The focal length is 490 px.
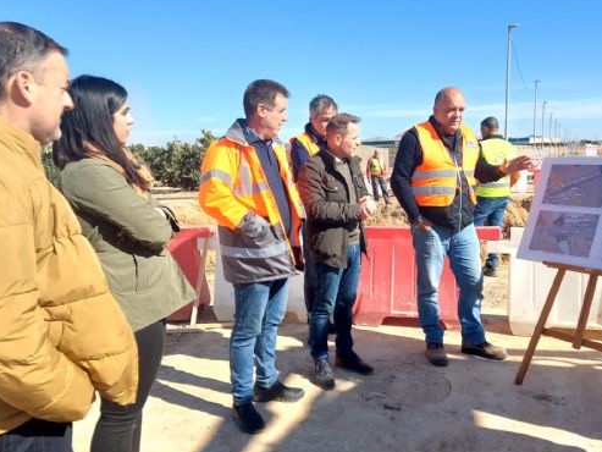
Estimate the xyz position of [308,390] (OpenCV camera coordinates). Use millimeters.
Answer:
(57, 1203, 3615)

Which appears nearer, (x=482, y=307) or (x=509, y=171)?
(x=509, y=171)

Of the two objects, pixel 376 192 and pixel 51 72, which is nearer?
pixel 51 72

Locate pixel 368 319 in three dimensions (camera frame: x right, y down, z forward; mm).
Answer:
(684, 947, 4970)

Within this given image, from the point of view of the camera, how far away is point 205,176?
112 inches

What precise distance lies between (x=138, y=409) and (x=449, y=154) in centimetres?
287

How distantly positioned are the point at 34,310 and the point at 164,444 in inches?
81.0

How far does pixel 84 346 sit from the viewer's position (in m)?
1.45

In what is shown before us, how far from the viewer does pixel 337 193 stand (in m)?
3.46

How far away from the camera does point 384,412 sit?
3264mm

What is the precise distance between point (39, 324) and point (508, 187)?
6.62m

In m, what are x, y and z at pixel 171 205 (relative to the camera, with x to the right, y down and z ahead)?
(-3.84, -0.60, 14.94)

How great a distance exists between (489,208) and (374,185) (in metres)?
10.0

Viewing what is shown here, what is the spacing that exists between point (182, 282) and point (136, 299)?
1.05ft

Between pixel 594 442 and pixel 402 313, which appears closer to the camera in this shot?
pixel 594 442

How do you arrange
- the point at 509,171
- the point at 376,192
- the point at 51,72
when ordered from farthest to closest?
the point at 376,192
the point at 509,171
the point at 51,72

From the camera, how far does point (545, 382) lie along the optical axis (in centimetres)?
358

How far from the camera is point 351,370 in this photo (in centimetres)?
389

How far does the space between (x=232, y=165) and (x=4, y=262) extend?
1.71 meters

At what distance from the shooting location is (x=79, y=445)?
3091mm

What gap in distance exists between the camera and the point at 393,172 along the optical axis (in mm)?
3868

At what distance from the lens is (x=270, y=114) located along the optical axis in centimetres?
294

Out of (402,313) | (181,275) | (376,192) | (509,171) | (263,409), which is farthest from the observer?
(376,192)
